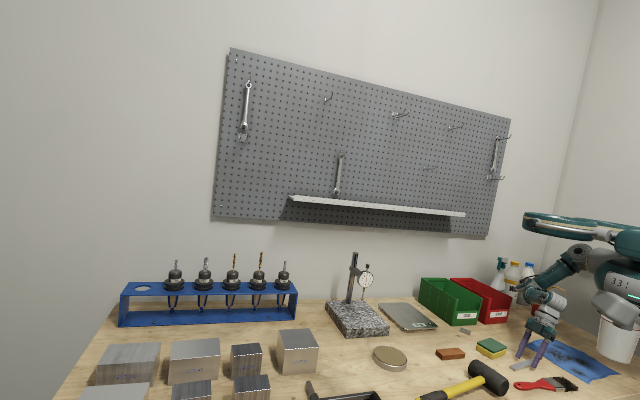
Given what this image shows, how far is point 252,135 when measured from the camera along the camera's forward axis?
114.5 centimetres

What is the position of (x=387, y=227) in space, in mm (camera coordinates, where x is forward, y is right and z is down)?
(1401, 316, 129)

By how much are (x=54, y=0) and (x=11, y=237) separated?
76.1 centimetres

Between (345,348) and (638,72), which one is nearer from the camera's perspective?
(345,348)

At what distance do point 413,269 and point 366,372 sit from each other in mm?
719

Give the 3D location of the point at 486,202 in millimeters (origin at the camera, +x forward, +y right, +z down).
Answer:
(1575, 876, 13)

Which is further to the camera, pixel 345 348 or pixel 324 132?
pixel 324 132

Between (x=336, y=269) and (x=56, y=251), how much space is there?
41.11 inches

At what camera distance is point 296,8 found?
1.153 meters

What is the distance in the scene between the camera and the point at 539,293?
1.141m

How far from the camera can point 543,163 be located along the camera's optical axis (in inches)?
67.00

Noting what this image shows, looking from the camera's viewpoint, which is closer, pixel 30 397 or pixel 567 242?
pixel 30 397

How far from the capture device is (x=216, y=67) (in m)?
1.093

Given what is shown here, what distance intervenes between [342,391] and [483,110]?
1.420m

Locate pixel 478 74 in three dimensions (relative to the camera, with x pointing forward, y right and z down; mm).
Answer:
(1469, 778, -616)

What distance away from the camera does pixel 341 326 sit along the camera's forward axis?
1098 millimetres

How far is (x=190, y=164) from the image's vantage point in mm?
1112

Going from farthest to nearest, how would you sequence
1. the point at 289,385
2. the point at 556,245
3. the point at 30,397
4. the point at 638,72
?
the point at 556,245 > the point at 638,72 > the point at 30,397 > the point at 289,385

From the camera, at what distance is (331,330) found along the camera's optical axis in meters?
1.107

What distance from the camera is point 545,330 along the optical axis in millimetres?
1036

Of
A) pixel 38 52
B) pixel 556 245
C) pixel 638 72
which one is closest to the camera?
pixel 38 52

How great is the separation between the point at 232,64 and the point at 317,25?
0.380 metres

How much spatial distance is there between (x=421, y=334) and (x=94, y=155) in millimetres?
1350
